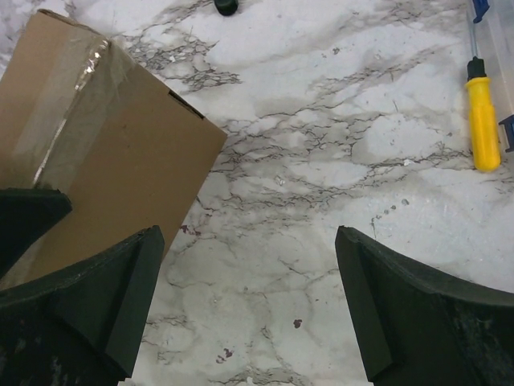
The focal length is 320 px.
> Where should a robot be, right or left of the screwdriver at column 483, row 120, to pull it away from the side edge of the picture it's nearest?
left
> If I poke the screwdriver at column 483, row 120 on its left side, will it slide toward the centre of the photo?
no
